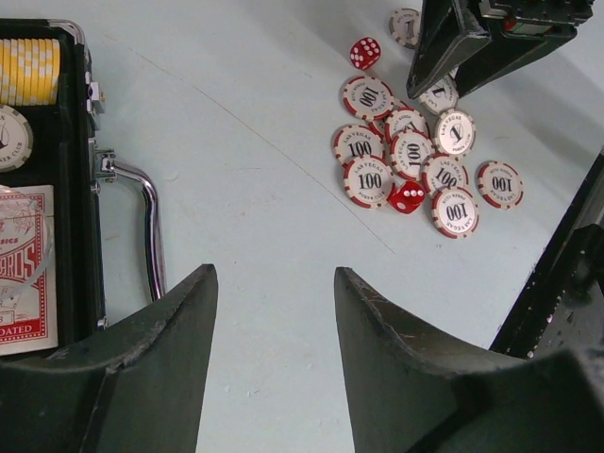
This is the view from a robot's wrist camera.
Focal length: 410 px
> From this vantage point, how far off is the spot at pixel (x=209, y=97)?
0.289 metres
> distance camera the spot at pixel (x=147, y=31)
0.291 metres
> For this image, determine the depth of the spot at pixel (x=337, y=109).
0.314 metres
> The spot at pixel (x=257, y=200) or the spot at pixel (x=486, y=86): which one is farther away from the camera?
the spot at pixel (x=486, y=86)
> 0.5 metres — is the spot at pixel (x=259, y=421) closer than that to the camera? True or false?
true
